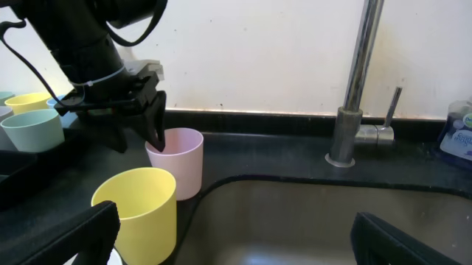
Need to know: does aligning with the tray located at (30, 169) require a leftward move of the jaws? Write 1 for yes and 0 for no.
1
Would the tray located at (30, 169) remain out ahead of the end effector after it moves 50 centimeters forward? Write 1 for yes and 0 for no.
0
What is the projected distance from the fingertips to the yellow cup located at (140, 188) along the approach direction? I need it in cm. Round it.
Around 13 centimeters forward.
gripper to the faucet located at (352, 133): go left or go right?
Right!
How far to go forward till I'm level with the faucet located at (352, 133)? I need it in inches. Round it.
10 inches in the pointing direction.
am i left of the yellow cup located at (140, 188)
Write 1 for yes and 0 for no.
0
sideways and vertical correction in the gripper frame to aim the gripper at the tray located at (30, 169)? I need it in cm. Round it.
The gripper should go 30 centimeters left and 13 centimeters down.
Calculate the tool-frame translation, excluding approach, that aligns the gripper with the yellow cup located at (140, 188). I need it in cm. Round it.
Move 11 centimeters left and 10 centimeters down.
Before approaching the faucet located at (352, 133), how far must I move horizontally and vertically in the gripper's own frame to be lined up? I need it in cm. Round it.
You'd move 18 centimeters right and 10 centimeters down.
